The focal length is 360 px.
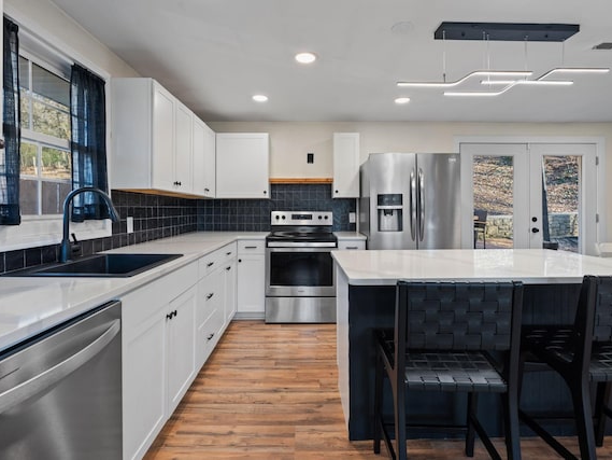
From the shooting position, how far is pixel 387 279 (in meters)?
1.54

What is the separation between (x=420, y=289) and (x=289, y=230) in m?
3.27

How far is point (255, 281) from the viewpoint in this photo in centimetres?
384

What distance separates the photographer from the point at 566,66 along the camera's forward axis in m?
2.84

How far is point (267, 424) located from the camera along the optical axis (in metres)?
2.01

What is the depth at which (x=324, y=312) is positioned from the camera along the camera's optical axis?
375 cm

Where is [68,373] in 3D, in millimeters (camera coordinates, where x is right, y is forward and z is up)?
(-685, 1034, -412)

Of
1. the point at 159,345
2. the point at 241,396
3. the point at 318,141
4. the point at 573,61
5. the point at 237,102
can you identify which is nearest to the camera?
the point at 159,345

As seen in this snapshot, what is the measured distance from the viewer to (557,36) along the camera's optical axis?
2.28 meters

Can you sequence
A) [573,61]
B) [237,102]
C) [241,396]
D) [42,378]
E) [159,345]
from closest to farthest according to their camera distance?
[42,378] < [159,345] < [241,396] < [573,61] < [237,102]

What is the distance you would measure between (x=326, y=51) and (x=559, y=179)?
3.81 meters

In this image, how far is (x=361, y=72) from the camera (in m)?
2.93

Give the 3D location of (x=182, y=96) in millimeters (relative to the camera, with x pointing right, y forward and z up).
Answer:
(-1230, 3570, 1327)

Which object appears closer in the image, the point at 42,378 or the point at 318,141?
the point at 42,378

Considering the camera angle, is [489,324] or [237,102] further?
[237,102]

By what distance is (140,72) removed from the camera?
2.96 metres

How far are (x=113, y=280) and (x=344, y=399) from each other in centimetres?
135

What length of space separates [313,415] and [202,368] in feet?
3.36

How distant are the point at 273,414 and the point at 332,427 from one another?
36cm

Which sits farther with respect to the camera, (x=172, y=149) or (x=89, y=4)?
(x=172, y=149)

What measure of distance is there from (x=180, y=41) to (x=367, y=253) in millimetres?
1890

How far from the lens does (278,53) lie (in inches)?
102

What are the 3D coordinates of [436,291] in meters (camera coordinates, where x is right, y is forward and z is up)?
(0.47, 1.30, -0.22)
